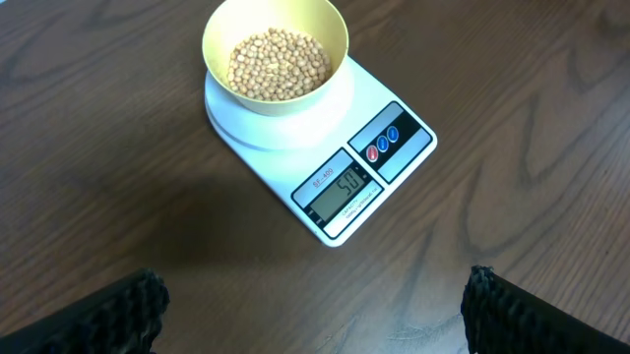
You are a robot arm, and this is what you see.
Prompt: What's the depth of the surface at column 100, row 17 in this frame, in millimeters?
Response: Approximately 369mm

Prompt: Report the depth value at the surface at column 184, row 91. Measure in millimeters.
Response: Approximately 337mm

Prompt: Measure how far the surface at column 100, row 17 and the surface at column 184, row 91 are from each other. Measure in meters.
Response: Approximately 0.151m

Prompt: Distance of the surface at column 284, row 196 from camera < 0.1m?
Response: No

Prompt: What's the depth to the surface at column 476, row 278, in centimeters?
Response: Approximately 9.1cm

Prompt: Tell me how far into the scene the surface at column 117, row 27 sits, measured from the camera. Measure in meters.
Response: Approximately 0.364m

